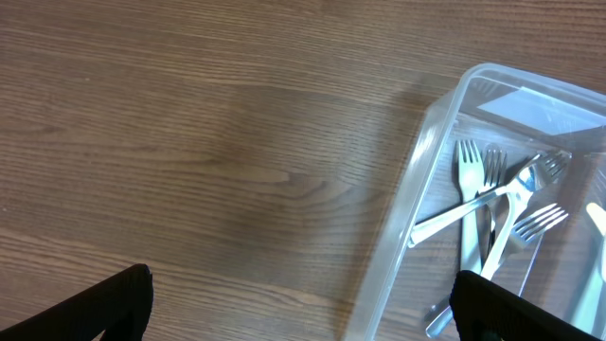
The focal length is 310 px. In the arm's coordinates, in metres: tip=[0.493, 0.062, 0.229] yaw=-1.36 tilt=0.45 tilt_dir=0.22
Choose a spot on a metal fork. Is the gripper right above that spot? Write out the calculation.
Metal fork: pixel (528, 228)
Where the gripper would land: (304, 202)
Gap right in the image ≈ 0.239 m
Gap up in the image ≈ -0.027 m
Image right, in the arm's axes = (cos(yaw), sin(yaw)) = (cos(-1.36), sin(-1.36)) = (0.209, -0.978)
Image up, in the arm's axes = (-sin(yaw), cos(yaw)) = (0.978, 0.209)
Move = gap right × image right + gap up × image up = 0.239 × (0.209, -0.978) + (-0.027) × (0.978, 0.209) = (0.024, -0.239) m
Target = tip + move = (0.493, 0.062) + (0.024, -0.239) = (0.517, -0.177) m
Distance to move = √(0.024² + (-0.239)²) = 0.240 m
Lined up (within 0.02 m)? 0.240 ≥ 0.02, so no
